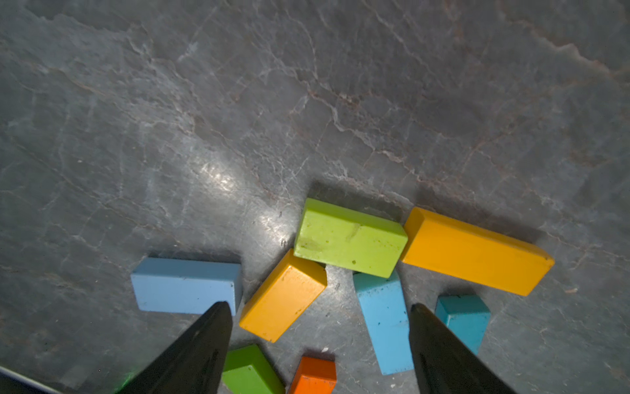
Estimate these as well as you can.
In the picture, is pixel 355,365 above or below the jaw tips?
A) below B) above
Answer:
A
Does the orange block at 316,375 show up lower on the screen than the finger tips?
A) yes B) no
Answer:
A
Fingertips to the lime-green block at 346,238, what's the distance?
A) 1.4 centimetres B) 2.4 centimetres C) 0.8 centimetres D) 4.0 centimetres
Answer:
D
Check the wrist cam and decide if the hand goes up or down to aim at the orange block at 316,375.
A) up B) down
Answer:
B
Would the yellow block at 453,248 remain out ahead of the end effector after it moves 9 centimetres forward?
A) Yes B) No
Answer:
B
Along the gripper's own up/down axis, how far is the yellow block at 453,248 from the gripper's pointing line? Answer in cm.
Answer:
0.4 centimetres up
